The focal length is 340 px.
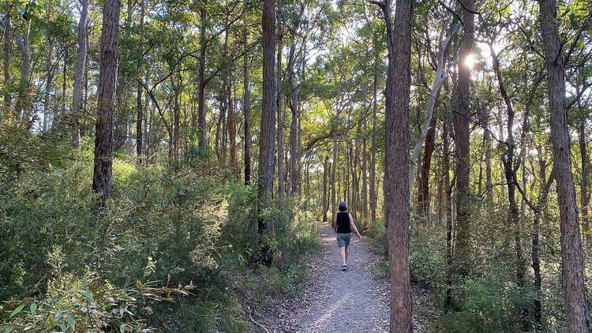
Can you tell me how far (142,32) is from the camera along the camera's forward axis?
1244 centimetres

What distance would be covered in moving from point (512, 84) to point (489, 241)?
304cm

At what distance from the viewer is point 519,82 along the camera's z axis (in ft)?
20.7

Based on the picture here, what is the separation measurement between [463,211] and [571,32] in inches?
124

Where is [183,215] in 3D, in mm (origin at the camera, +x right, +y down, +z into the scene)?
(-1463, 632, 4480)

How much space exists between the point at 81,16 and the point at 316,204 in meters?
45.4

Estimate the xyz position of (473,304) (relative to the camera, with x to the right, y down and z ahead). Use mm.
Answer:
(2590, 2004, 5012)

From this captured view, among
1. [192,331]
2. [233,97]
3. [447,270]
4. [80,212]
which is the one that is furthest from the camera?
[233,97]

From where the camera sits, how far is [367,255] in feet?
47.1

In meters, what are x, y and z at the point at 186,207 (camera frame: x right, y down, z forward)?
(-1.45, 0.55, 4.57)

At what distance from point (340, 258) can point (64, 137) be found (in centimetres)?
1203

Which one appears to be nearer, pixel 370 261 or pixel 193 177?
pixel 193 177

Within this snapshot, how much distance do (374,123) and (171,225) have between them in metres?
14.4

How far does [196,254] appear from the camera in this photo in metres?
4.13

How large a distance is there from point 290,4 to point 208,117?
19.6 m

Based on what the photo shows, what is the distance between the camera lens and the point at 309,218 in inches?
739

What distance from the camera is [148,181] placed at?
5.03 meters

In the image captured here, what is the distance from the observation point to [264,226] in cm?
824

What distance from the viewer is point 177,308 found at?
4121 millimetres

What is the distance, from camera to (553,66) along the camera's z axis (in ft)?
12.5

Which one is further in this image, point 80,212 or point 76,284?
point 80,212

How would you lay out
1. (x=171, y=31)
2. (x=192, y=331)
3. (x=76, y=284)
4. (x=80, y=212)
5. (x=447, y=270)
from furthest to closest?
(x=171, y=31), (x=447, y=270), (x=192, y=331), (x=80, y=212), (x=76, y=284)

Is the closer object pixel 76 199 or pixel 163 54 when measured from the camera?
pixel 76 199
